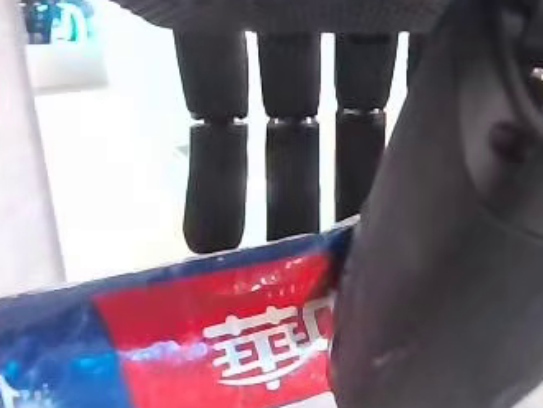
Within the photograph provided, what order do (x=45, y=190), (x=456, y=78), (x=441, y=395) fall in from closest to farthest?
(x=456, y=78)
(x=441, y=395)
(x=45, y=190)

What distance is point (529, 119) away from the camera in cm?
4.8

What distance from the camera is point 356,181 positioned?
0.141 meters

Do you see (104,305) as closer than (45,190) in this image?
Yes

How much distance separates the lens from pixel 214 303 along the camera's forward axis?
0.351 feet

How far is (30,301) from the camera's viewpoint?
107mm

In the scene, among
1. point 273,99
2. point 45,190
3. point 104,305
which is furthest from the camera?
point 45,190

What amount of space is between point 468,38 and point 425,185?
0.018m

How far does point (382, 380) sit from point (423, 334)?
16 millimetres

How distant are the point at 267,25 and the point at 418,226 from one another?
0.121ft

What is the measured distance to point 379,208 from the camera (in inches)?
2.80

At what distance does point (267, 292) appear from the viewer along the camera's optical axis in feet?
0.357

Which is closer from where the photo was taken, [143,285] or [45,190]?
[143,285]

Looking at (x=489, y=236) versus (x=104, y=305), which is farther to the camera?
(x=104, y=305)

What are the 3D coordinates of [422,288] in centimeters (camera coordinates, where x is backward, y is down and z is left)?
(-6.7, 1.2, -2.1)

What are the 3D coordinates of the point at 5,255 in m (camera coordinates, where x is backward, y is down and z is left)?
(-0.521, 0.047, 0.249)

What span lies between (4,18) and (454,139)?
1.622ft

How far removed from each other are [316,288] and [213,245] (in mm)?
44

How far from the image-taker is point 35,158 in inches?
19.84

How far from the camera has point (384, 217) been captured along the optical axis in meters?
0.070

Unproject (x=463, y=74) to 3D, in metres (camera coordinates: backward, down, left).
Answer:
(-0.052, -0.015, -0.022)

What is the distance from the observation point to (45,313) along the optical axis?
0.343 ft
